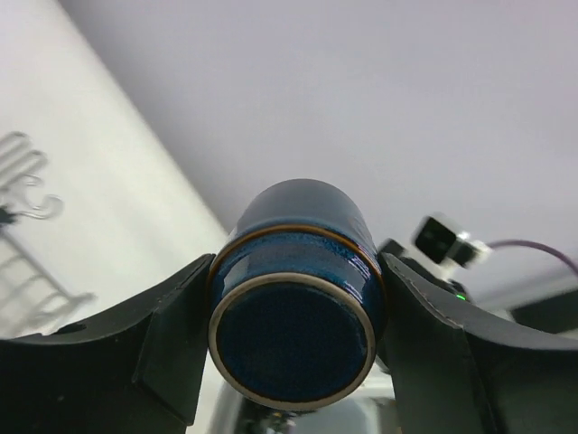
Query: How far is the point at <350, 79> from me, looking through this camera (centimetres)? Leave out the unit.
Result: 64.3
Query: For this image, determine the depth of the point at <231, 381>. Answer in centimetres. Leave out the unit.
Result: 10.7
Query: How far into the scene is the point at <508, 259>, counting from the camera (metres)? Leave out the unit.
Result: 0.778
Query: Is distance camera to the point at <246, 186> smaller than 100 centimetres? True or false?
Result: True
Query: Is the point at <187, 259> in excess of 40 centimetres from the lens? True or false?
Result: True
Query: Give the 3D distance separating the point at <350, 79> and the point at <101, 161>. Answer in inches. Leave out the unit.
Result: 17.5
